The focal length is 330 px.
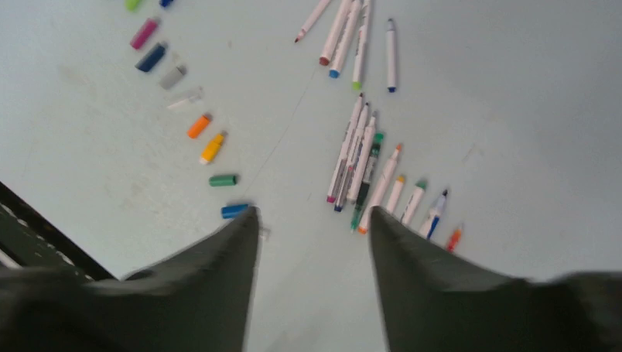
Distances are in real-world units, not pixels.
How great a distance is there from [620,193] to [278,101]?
40.5 centimetres

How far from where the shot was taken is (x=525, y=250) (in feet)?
1.24

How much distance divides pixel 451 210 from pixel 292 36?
27.7 cm

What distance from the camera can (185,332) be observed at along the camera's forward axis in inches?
3.15

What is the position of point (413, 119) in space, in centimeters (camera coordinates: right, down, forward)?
(11.9, -6.6, 38.5)

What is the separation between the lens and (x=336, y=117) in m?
0.39

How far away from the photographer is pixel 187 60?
406 millimetres

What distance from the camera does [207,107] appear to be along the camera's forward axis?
0.41m

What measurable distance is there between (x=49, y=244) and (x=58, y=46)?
0.25 meters

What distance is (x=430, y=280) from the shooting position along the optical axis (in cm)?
8.4

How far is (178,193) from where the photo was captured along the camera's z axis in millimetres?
410

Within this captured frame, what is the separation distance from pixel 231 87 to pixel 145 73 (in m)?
0.11

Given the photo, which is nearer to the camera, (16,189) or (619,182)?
(619,182)

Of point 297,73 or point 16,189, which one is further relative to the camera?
point 16,189

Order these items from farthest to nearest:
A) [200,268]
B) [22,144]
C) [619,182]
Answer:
1. [22,144]
2. [619,182]
3. [200,268]

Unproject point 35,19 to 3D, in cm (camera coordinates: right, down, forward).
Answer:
(-34.8, -19.8, 42.1)

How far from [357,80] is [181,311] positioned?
345mm

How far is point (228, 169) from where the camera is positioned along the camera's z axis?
40.4 cm

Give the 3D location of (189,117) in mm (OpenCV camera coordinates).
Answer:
(-148, -71, 407)

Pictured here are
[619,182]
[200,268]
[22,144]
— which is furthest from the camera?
[22,144]

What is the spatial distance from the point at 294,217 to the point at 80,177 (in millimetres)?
276

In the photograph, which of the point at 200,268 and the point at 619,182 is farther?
the point at 619,182

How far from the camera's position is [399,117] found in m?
0.39
